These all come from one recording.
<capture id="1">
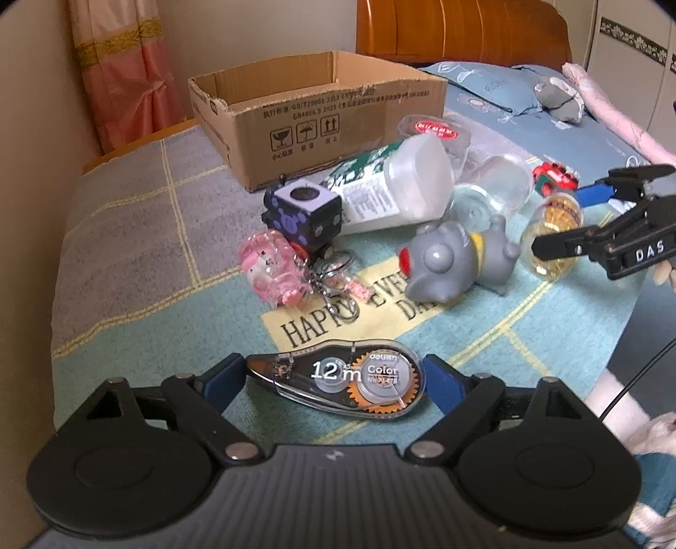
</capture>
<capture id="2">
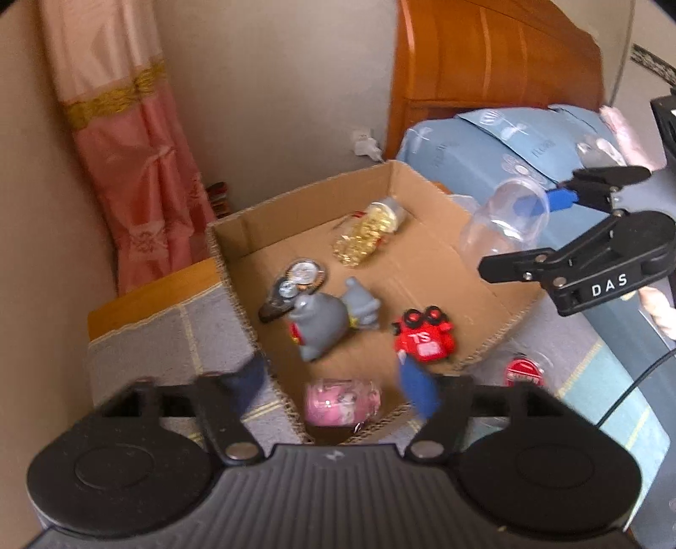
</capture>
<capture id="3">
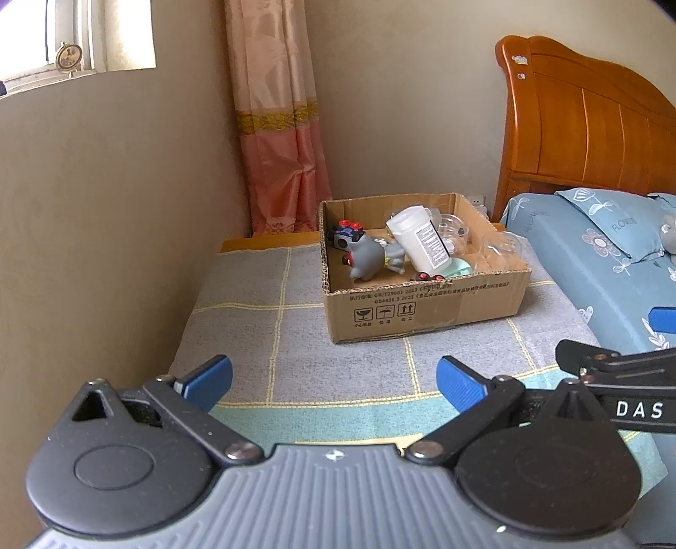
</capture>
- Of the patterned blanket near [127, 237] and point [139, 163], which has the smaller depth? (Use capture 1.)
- the patterned blanket near [127, 237]
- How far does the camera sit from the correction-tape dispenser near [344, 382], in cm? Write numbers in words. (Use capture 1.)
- thirteen centimetres
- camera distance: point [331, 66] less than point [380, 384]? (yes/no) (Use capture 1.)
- no
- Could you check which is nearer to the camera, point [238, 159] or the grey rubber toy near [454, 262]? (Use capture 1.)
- the grey rubber toy near [454, 262]
